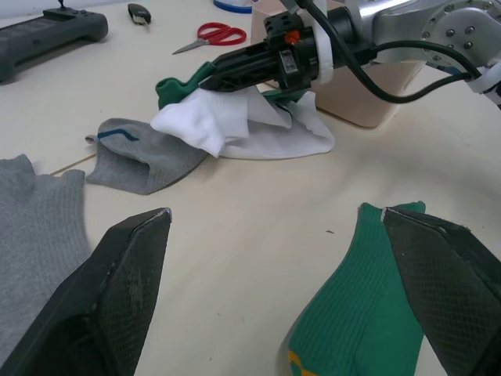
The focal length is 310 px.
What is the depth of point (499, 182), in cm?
36.6
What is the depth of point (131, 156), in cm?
27.7
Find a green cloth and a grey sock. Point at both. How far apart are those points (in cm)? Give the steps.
Green cloth: pixel (173, 90), depth ≈ 28.5 cm
Grey sock: pixel (142, 160), depth ≈ 26.6 cm
Difference across the image ≈ 7.0 cm
Depth difference = 28.5 - 26.6 = 1.9 cm
Straight-line distance = √(difference across the image² + depth difference²) = √(7.0² + 1.9²) = 7.3 cm
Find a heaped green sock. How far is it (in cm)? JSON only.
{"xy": [358, 329], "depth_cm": 20.9}
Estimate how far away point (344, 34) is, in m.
0.25
